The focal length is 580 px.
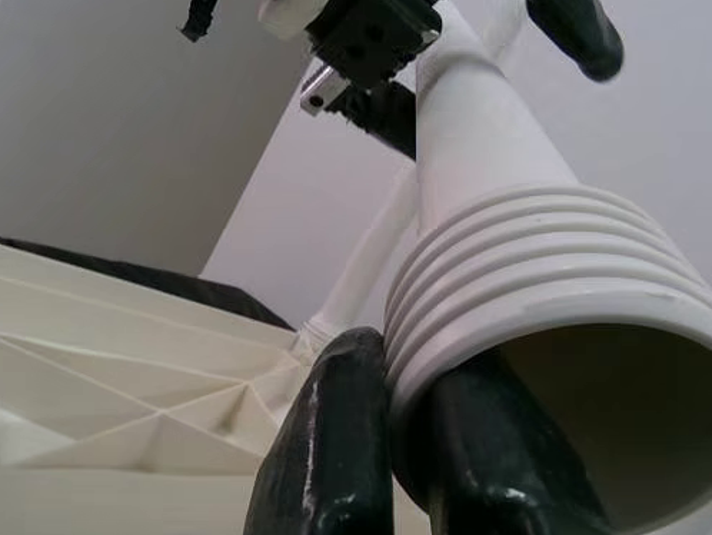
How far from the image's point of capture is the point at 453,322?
6.9 centimetres

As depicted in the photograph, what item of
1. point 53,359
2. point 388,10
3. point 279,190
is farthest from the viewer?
point 279,190

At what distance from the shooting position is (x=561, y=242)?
0.071 meters

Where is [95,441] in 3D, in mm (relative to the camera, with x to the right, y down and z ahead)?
(-111, 74, 240)

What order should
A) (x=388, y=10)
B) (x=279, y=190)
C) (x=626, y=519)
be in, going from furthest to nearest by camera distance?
(x=279, y=190), (x=388, y=10), (x=626, y=519)

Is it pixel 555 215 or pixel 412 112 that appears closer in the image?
pixel 555 215

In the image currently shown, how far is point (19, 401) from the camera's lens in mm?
245

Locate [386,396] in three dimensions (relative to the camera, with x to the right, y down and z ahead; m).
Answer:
(0.004, 0.016, 0.072)

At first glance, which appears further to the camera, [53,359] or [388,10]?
[53,359]

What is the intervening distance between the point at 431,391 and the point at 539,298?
0.017 m

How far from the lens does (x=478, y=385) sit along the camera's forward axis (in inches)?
2.48

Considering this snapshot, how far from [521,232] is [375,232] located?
477 millimetres

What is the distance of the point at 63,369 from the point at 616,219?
0.834 feet

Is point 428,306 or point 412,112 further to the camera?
point 412,112

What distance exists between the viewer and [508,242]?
7.4cm

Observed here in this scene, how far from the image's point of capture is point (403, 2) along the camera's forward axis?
0.179 m

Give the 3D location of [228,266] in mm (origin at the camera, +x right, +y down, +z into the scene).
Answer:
(-182, -1, 823)

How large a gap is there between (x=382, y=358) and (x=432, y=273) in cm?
1.3

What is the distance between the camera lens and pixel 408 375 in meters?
0.070

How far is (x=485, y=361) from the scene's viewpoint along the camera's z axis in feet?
0.218

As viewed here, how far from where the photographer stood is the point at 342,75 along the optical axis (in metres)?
0.201

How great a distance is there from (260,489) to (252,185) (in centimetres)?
79.0

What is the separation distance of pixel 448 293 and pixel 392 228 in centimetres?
47.6
